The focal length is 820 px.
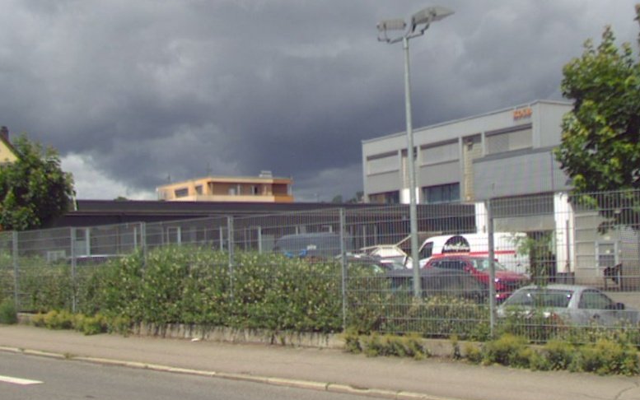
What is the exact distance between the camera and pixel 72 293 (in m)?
17.5

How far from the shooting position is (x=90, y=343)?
15.0m

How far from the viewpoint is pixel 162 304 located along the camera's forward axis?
15.2 meters

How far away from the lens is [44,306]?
1824 cm

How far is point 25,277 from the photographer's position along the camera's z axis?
1895 centimetres

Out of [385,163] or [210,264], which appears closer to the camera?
[210,264]

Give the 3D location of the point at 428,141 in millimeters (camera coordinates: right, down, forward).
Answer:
(8719, -4500, 66908)

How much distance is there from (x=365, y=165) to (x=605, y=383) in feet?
214

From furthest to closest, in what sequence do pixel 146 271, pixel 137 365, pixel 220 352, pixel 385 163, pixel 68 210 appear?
pixel 385 163
pixel 68 210
pixel 146 271
pixel 220 352
pixel 137 365

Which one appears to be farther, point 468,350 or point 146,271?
point 146,271

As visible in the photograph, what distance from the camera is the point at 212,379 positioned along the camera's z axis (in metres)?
10.7

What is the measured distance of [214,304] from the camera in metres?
14.3

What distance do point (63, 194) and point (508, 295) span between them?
1700cm

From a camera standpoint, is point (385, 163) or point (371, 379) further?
point (385, 163)

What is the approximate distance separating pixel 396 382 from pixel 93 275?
30.0 feet

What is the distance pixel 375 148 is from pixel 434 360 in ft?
203

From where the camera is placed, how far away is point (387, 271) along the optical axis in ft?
39.7

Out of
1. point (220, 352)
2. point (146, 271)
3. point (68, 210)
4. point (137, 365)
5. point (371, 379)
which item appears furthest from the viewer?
point (68, 210)

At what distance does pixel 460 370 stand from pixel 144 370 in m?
4.60

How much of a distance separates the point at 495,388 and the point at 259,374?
3.16 meters

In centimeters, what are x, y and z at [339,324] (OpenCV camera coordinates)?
(30, 187, 1258)

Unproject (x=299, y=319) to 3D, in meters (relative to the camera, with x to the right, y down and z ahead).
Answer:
(-0.33, 1.88, 13.08)

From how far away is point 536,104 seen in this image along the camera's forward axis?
2258 inches
